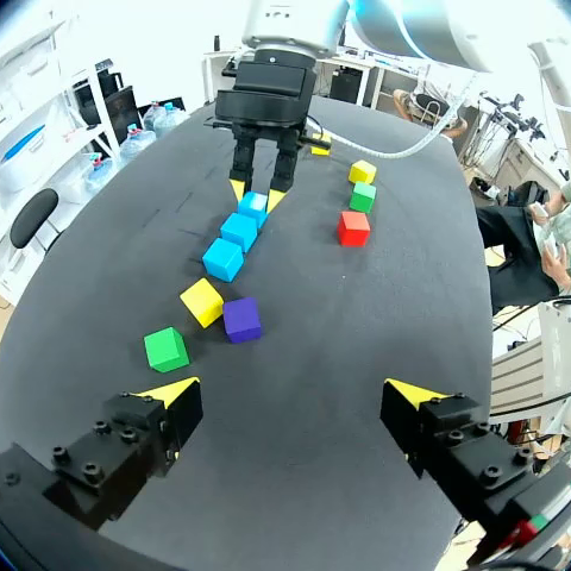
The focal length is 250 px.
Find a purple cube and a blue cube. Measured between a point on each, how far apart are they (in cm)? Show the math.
Purple cube: at (240, 314), depth: about 21.6 cm
Blue cube: at (223, 261), depth: about 24.1 cm
Difference across the image: about 5.6 cm
Depth difference = 24.1 - 21.6 = 2.5 cm
Total distance = sqrt(difference across the image^2 + depth difference^2) = sqrt(5.6^2 + 2.5^2) = 6.1 cm
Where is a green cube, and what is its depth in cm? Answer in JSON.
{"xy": [164, 345], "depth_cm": 19.7}
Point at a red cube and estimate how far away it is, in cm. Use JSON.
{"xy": [352, 226], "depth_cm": 27.4}
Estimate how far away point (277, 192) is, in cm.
27.1
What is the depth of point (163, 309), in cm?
24.4
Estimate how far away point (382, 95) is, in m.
1.772
